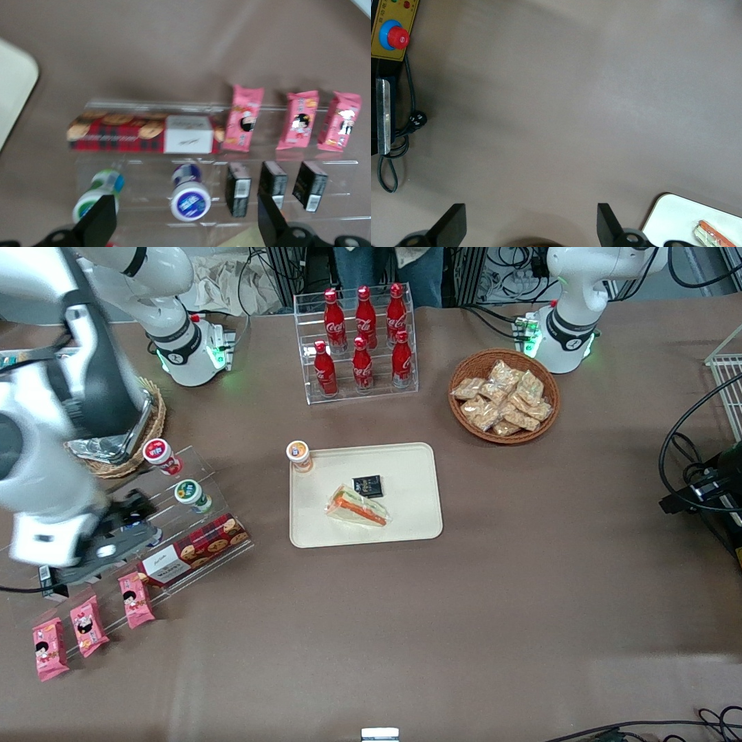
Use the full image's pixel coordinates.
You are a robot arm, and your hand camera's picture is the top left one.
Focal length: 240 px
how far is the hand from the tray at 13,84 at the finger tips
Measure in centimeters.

roughly 44.7cm

